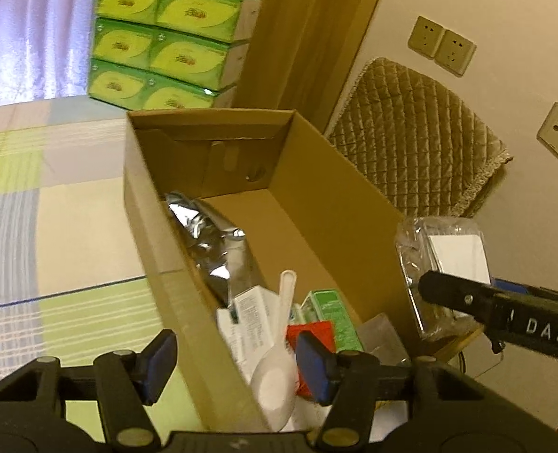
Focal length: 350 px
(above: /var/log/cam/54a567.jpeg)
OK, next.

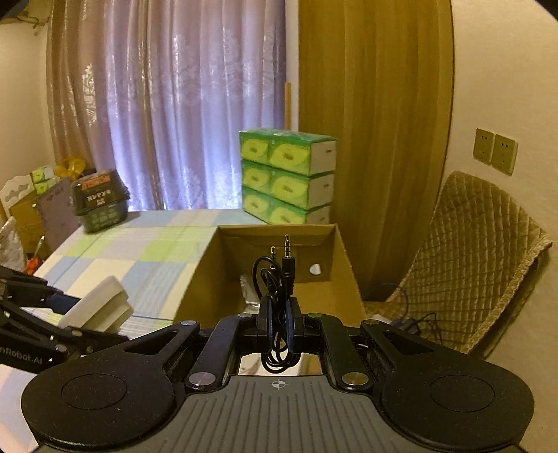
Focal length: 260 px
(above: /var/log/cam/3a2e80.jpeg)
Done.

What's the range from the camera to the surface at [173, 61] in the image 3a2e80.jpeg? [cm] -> About 121.8 centimetres from the camera.
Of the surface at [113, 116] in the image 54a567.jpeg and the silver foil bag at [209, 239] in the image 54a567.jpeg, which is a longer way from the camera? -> The surface at [113, 116] in the image 54a567.jpeg is further.
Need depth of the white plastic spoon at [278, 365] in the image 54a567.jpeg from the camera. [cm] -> About 25.2 centimetres from the camera.
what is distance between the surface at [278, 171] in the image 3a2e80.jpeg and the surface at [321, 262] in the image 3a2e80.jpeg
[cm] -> Best guess: 26.4 centimetres.
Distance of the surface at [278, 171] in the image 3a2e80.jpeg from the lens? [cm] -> Looks like 62.6 centimetres.
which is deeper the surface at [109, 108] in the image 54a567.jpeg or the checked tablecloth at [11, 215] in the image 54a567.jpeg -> My answer is the surface at [109, 108] in the image 54a567.jpeg.
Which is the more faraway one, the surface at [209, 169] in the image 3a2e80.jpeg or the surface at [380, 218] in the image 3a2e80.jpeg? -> The surface at [209, 169] in the image 3a2e80.jpeg.
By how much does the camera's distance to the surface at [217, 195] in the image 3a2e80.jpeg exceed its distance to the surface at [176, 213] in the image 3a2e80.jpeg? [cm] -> It's 91.0 centimetres deeper.
